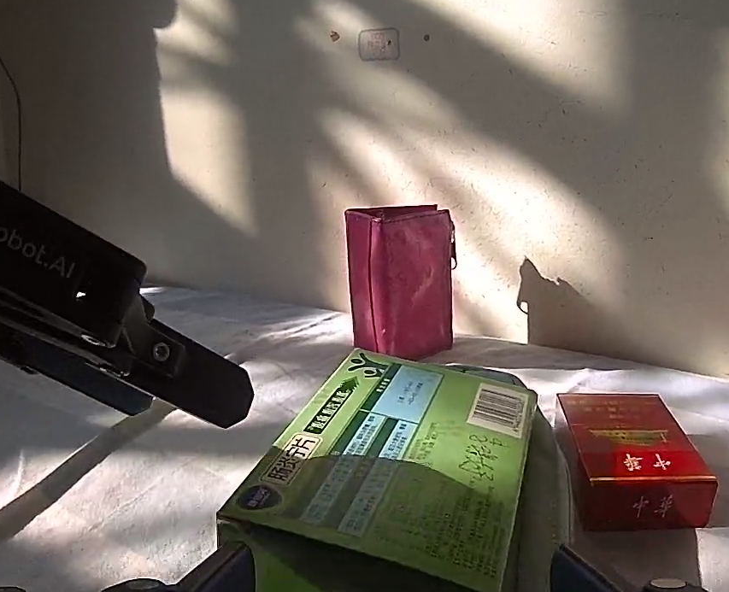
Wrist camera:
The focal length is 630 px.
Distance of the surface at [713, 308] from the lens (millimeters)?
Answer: Estimated at 374 mm.
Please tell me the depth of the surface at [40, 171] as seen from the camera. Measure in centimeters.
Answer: It's 72.1 cm away.
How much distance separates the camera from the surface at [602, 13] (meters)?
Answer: I'd say 0.359 m.
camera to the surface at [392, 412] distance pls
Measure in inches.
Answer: The camera is 8.7 in from the surface at [392, 412].
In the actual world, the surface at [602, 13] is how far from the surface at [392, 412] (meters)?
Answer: It comes to 0.299 m.
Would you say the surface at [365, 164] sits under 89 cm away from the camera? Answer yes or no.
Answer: Yes.
